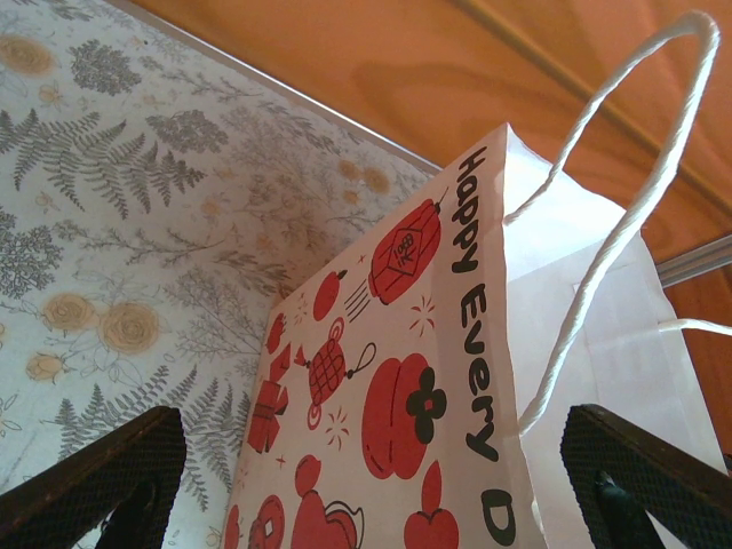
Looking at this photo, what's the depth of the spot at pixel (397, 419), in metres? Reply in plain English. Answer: The depth of the spot at pixel (397, 419) is 0.189 metres.
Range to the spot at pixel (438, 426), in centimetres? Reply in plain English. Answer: In camera coordinates, the spot at pixel (438, 426) has a depth of 16.6 centimetres.
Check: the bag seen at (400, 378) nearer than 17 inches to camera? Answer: Yes.
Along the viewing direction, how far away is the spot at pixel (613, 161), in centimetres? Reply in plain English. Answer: The range from the camera to the spot at pixel (613, 161) is 66.0 centimetres.
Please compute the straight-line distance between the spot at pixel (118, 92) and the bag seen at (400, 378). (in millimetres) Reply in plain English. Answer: A string stretched from the spot at pixel (118, 92) to the bag seen at (400, 378) would measure 383 millimetres.
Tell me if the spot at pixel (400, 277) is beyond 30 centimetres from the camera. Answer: No.
